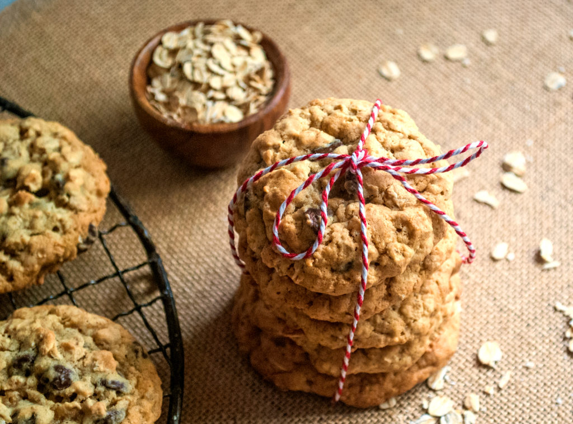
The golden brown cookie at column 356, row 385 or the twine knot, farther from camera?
the golden brown cookie

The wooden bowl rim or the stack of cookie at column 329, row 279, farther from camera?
the wooden bowl rim

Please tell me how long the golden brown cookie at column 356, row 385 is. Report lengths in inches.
3.4 inches

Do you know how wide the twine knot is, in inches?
3.8 inches

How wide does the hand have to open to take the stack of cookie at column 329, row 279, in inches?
3.1 inches

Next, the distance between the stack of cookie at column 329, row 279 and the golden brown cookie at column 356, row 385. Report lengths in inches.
3.2 inches

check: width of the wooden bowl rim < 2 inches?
no

